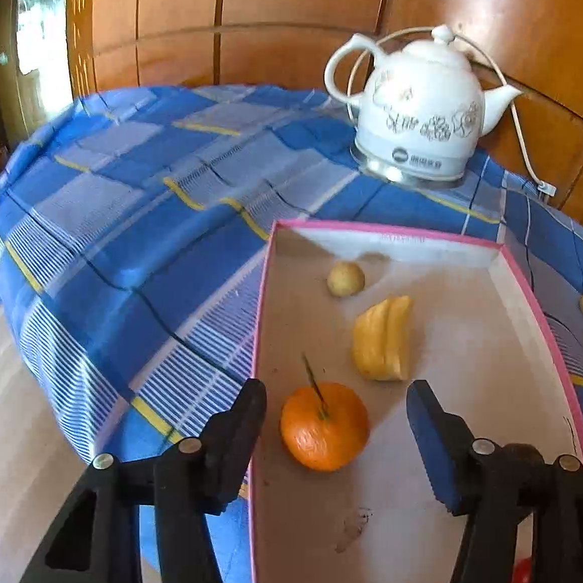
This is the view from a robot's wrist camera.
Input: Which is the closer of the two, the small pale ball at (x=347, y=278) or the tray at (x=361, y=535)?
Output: the tray
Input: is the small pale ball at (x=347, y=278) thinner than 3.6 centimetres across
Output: yes
